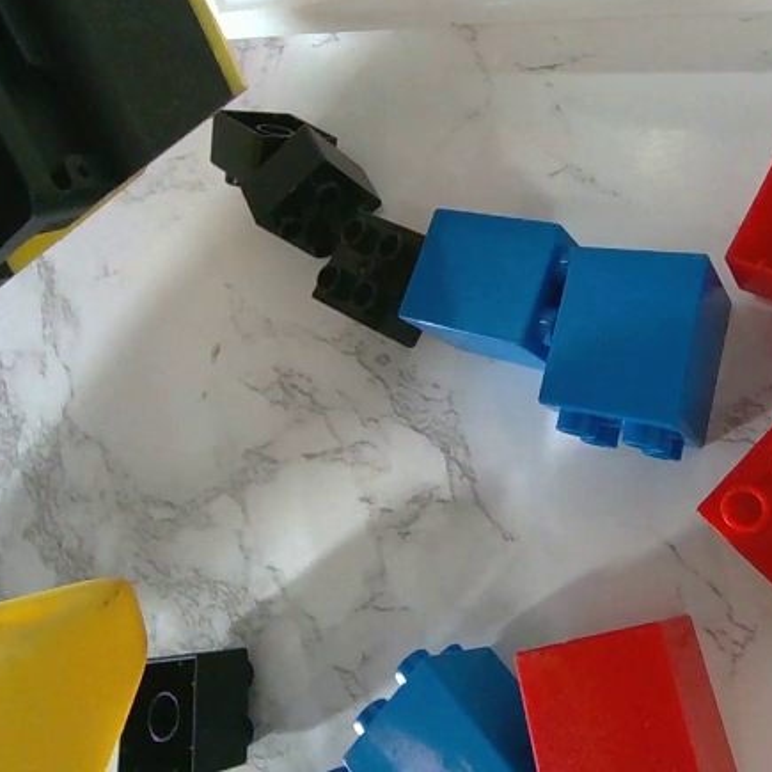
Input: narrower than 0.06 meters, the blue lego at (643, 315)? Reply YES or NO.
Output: YES
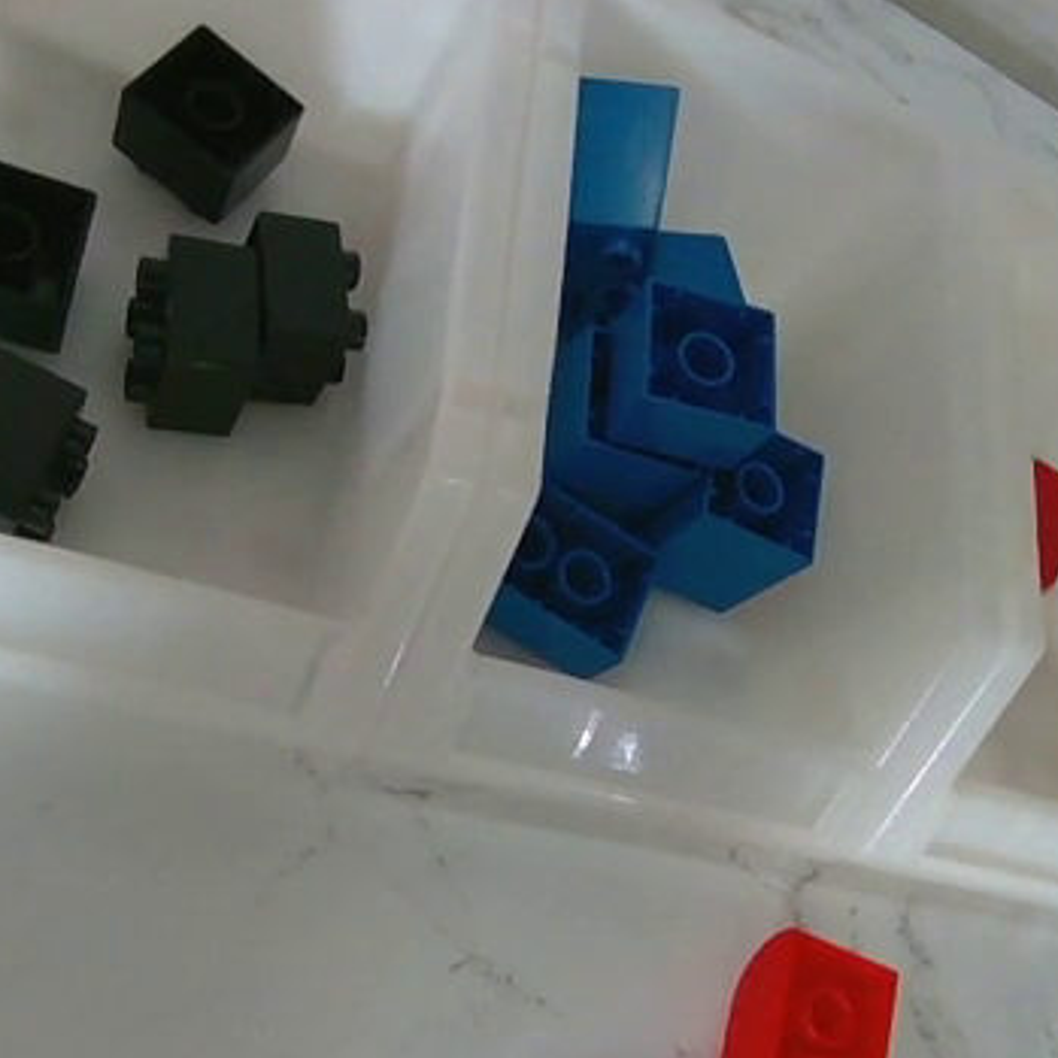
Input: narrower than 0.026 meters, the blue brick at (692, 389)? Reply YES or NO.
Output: NO
